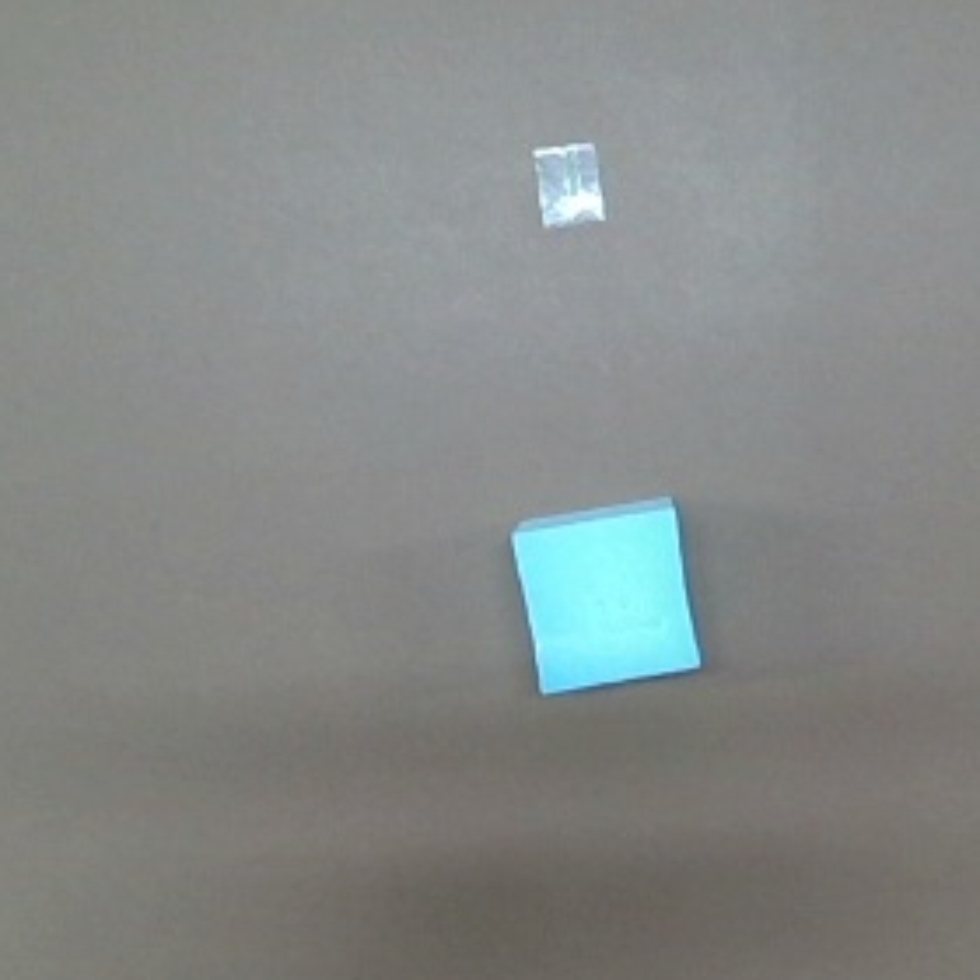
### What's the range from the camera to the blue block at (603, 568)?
49.3 centimetres.

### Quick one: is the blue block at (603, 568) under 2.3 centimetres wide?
No.

